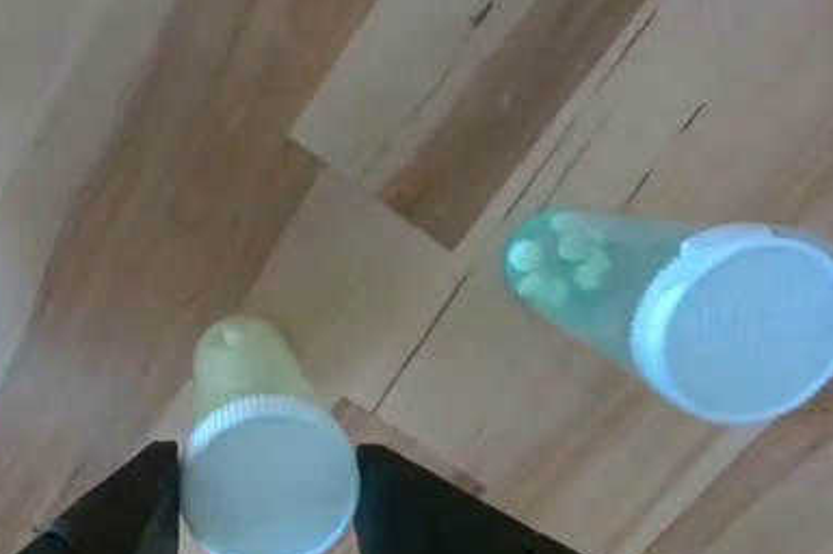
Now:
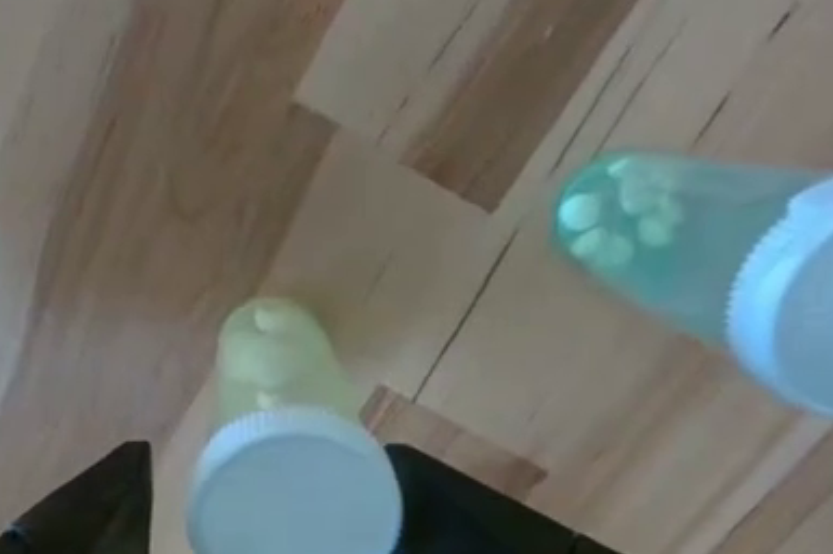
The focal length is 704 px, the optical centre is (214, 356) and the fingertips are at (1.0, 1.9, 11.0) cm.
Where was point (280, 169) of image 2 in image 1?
[271, 196]
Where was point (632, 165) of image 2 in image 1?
[571, 220]
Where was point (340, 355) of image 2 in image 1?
[306, 371]
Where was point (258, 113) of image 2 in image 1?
[257, 144]
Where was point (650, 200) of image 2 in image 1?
[584, 250]
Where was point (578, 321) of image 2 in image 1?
[521, 352]
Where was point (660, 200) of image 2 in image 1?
[593, 250]
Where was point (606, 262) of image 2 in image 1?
[545, 300]
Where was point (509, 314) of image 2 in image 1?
[462, 342]
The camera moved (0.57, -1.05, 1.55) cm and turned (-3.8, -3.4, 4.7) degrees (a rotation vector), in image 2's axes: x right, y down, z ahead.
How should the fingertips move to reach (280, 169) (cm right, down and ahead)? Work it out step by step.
Match in image 1: (271, 196)
Lens distortion: small
Corrected for the turn = (271, 196) rotated by (3.8, 3.4, -4.7) degrees = (299, 139)
Disparity in y = 139 - 169 = -30 px
Pixels from centre = 139 - 356 = -217 px
Depth = (focal length · move down - pixels from centre · move ahead) / disparity = (704 · (-1.05) - (-217) · 1.55) / (-30) = (-739.2 - (-336.35)) / (-30) = -402.85 / (-30) = 13.4 cm
Right of the camera = (x - centre x) · depth / focal length = (280 - 214) · 13.4 / 704 = 1.3 cm
Down from the camera = (y - centre y) · depth / focal length = (169 - 356) · 13.4 / 704 = -3.6 cm
From the fingertips = (right, down, depth) - fingertips = (1.3, -3.6, 13.4) - (1.0, 1.9, 11.0) = (0.3, -5.5, 2.4) cm
Between the fingers? no
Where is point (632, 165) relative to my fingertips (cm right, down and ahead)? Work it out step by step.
Match in image 1: (571, 220)
Lens distortion: small
Corrected for the turn = (571, 220) rotated by (3.8, 3.4, -4.7) degrees = (617, 133)
Disparity in y = 133 - 165 = -32 px
Pixels from centre = 133 - 356 = -223 px
Depth = (focal length · move down - pixels from centre · move ahead) / disparity = (704 · (-1.05) - (-223) · 1.55) / (-32) = (-739.2 - (-345.65)) / (-32) = -393.55 / (-32) = 12.3 cm
Right of the camera = (x - centre x) · depth / focal length = (632 - 214) · 12.3 / 704 = 7.3 cm
Down from the camera = (y - centre y) · depth / focal length = (165 - 356) · 12.3 / 704 = -3.3 cm
From the fingertips = (right, down, depth) - fingertips = (7.3, -3.3, 12.3) - (1.0, 1.9, 11.0) = (6.3, -5.2, 1.3) cm
Between the fingers? no
